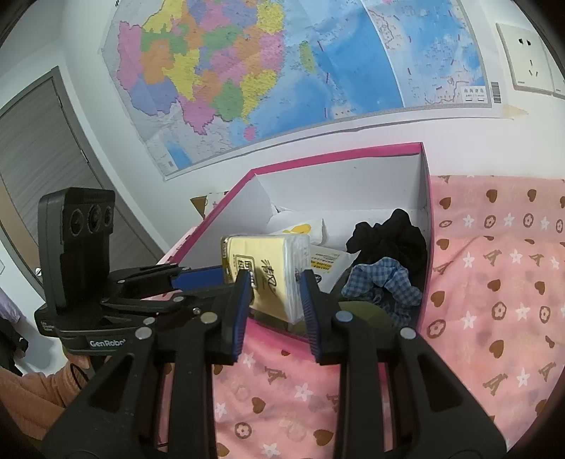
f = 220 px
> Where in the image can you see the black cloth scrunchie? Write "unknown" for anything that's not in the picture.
(396, 240)
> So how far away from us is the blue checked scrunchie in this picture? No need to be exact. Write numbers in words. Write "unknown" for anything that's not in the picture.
sixteen centimetres
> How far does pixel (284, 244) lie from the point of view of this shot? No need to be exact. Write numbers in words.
twelve centimetres
